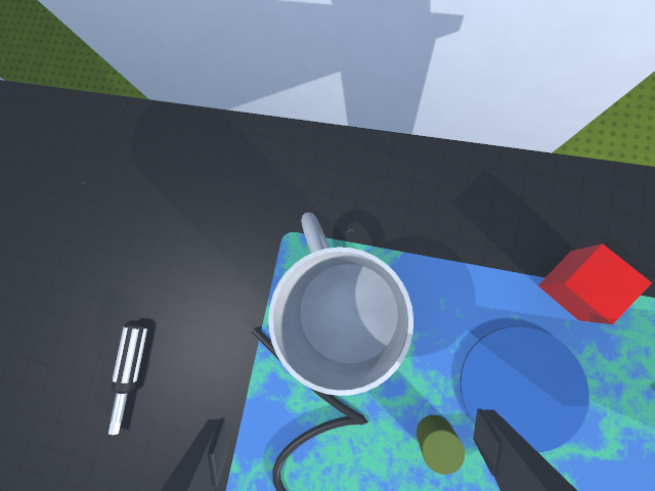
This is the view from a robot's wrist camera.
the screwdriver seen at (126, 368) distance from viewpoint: 30.0 cm.
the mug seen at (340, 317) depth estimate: 29.8 cm.
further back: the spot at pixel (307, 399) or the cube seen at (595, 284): The spot at pixel (307, 399).
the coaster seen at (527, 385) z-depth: 27.2 cm.
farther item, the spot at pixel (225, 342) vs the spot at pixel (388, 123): The spot at pixel (388, 123).
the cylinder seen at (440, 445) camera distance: 24.7 cm.
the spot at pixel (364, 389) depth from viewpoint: 20.6 cm.
